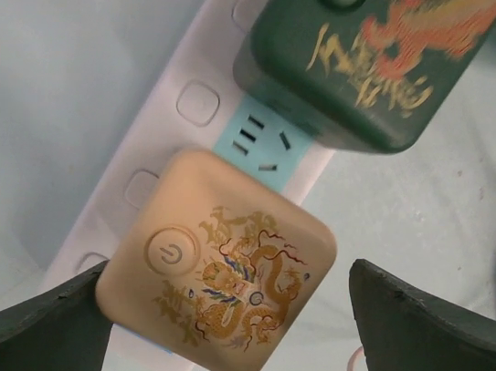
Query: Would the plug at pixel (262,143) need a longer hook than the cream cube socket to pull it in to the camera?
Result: yes
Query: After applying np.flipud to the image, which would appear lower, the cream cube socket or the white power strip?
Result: the white power strip
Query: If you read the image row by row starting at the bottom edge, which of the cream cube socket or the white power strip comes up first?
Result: the cream cube socket
